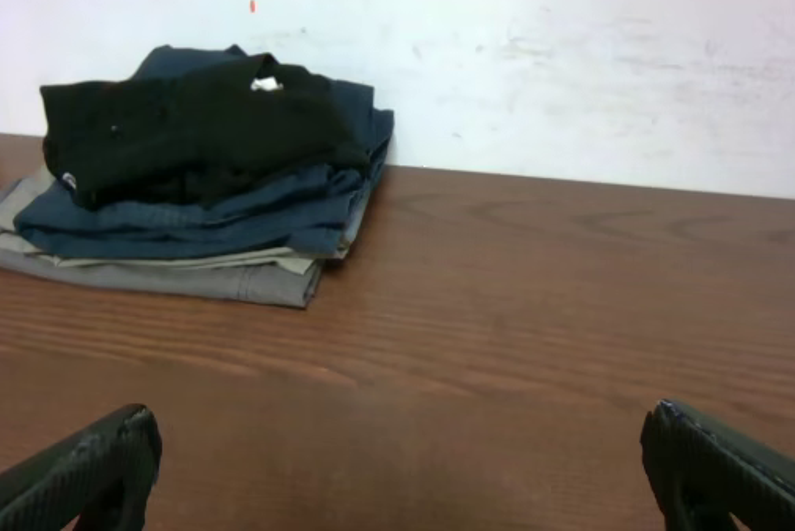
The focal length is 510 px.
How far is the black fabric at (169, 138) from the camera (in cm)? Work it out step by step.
True size ≈ 21.9 cm
Edge pixels: (44, 158), (339, 113)
Apparent size = √((339 − 44)² + (158 − 113)²) = 298 px
Distance from the camera = focal length × true size ÷ apparent size = 510 × 21.9 ÷ 298 = 37.5 cm
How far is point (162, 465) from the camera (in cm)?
26.2
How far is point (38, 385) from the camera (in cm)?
30.1
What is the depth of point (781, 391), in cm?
33.8
